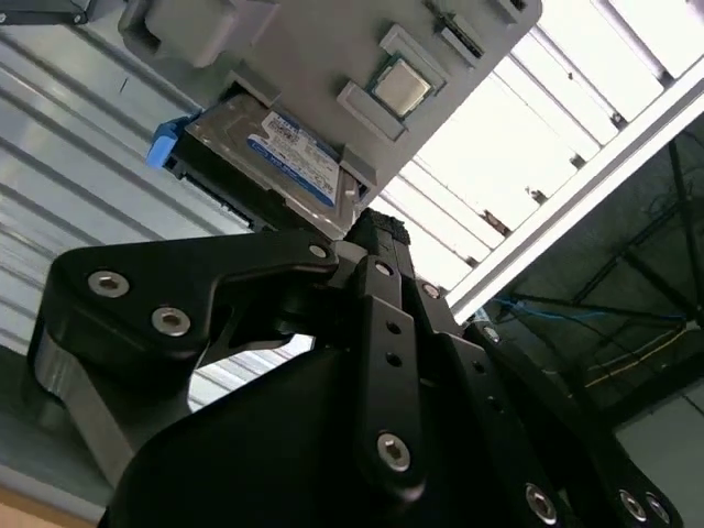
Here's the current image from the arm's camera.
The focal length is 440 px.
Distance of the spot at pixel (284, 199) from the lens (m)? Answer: 0.207
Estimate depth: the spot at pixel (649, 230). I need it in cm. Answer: 126.1
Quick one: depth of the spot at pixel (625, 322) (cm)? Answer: 139.3
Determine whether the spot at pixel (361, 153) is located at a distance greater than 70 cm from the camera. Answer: no
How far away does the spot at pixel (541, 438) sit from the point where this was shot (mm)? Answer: 101
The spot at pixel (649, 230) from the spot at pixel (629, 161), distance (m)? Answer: 1.121
